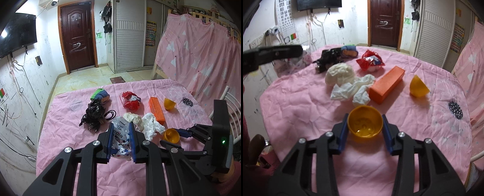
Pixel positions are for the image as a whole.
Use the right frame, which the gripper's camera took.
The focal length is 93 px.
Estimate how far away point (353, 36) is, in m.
2.05
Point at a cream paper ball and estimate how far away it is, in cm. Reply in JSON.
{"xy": [339, 74], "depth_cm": 14.7}
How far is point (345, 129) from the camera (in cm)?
9.0
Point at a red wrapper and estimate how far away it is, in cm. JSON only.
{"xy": [371, 60], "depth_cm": 18.7}
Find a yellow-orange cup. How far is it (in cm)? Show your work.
Position in the image: (365, 125)
Edge pixels: (347, 121), (383, 121)
Size in the image = 383 - 347 = 36 px
Real size ≈ 4.1 cm
Depth = focal length · real size / size in the image = 93 · 4.1 / 36 = 10.6 cm
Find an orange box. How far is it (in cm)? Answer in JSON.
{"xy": [386, 84], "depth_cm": 14.3}
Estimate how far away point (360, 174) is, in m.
0.07
